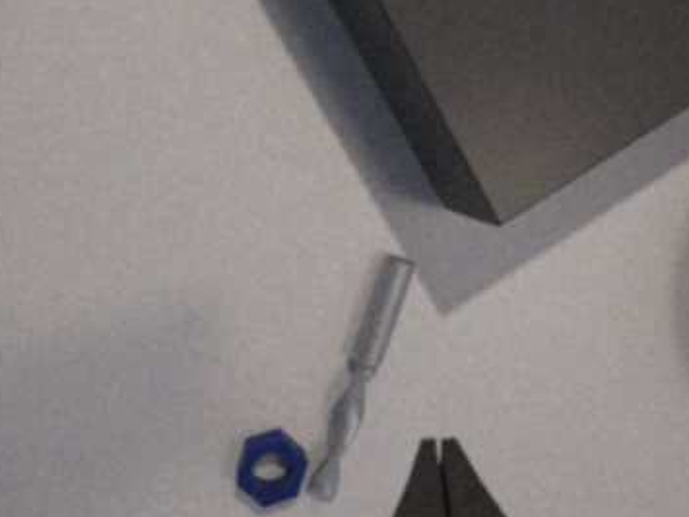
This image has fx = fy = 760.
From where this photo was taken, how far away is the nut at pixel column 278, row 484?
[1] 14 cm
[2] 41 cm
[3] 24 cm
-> [3] 24 cm
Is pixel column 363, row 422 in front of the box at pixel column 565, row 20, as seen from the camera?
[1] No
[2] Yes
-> [1] No
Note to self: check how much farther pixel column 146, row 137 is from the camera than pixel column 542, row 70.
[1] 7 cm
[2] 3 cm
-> [2] 3 cm
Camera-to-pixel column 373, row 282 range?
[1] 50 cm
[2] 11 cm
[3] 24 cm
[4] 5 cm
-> [3] 24 cm
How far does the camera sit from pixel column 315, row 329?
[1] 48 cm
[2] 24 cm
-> [2] 24 cm
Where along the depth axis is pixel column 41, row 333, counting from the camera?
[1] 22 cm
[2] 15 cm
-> [1] 22 cm
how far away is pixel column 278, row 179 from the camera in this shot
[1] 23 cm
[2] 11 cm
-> [1] 23 cm
